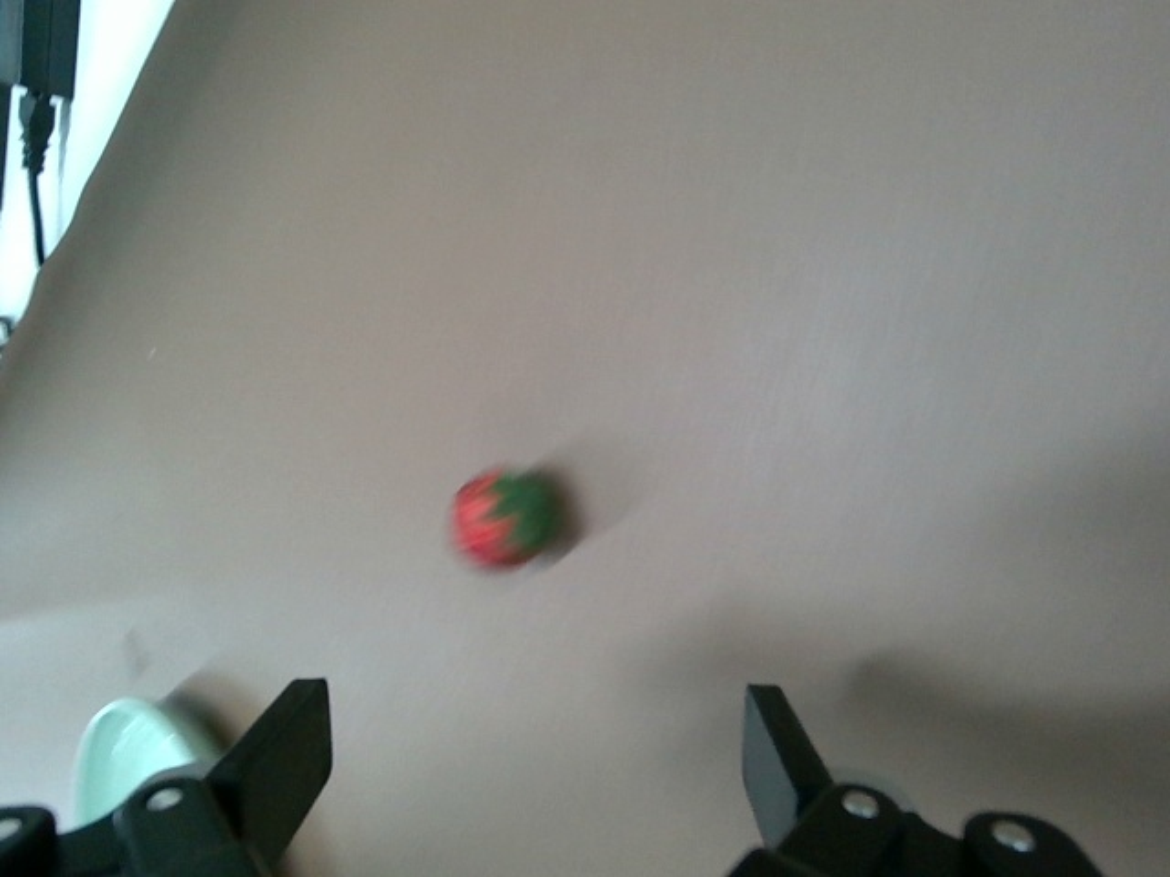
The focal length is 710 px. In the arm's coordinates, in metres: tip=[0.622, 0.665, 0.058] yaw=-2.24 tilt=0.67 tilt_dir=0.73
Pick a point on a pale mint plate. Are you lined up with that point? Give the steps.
Pale mint plate: at (136, 740)
Where the gripper would land if it went straight down: (681, 634)
Error right in the picture ≈ -0.388 m
Error up in the picture ≈ -0.128 m
Picture right, in the arm's axes = (cos(yaw), sin(yaw)) = (cos(-2.24), sin(-2.24)) = (-0.620, -0.784)
Picture up, in the arm's axes = (-sin(yaw), cos(yaw)) = (0.784, -0.620)
Move = error right × picture right + error up × picture up = -0.388 × (-0.620, -0.784) + (-0.128) × (0.784, -0.620) = (0.140, 0.384) m
Target = tip + move = (0.622, 0.665) + (0.140, 0.384) = (0.762, 1.049) m
Distance to move = √(0.140² + 0.384²) = 0.409 m
Lined up (within 0.02 m)? 0.409 ≥ 0.02, so no
